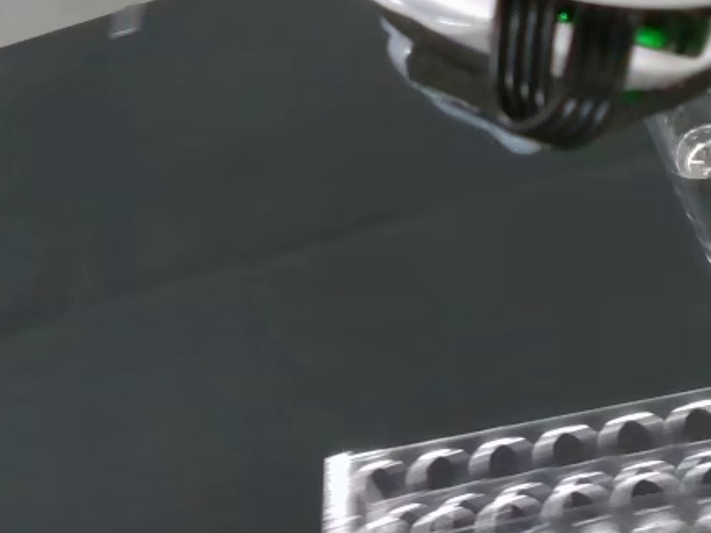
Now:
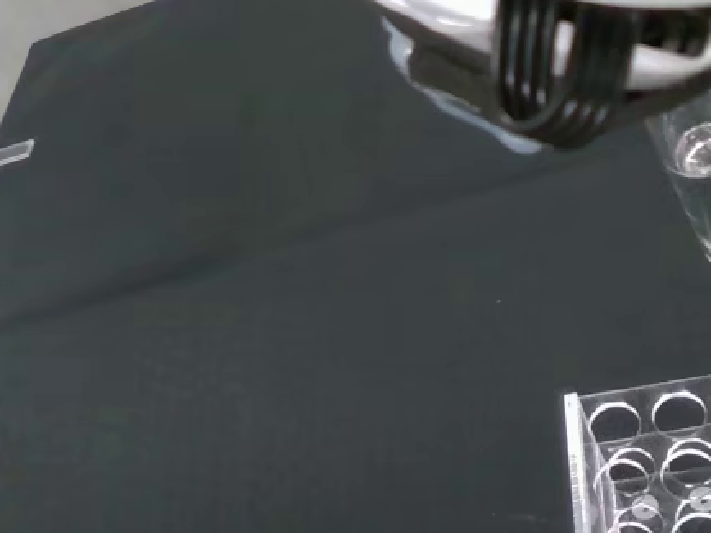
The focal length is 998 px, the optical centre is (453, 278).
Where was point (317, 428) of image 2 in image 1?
[115, 491]
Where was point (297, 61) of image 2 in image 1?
[134, 111]
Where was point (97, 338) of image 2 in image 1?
out of view
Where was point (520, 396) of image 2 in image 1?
[319, 453]
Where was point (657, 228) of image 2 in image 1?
[465, 281]
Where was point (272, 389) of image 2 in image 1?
[75, 450]
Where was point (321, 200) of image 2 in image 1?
[144, 253]
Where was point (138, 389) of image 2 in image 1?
out of view
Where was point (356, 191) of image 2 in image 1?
[180, 243]
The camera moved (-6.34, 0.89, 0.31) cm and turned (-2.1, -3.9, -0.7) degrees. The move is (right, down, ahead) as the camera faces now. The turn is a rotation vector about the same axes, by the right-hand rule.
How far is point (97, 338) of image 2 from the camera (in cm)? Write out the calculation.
Same point in image 1: out of view, so can't triangulate
Depth by eye: about 59.8 cm
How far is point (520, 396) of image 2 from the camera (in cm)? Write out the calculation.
Same point in image 1: (319, 453)
Lens distortion: small
Without the rotation = (319, 453) rotated by (2.1, 3.9, 0.7) degrees = (386, 413)
Disparity in x = 386 - 520 = -134 px
Pixels from centre = 386 - 453 = -67 px
Depth = (focal length * move right - pixels from centre * move ahead) / disparity = (998 * (-6.34) - (-67) * 0.31) / (-134) = (-6327.32 - (-20.77)) / (-134) = -6306.55 / (-134) = 47.1 cm
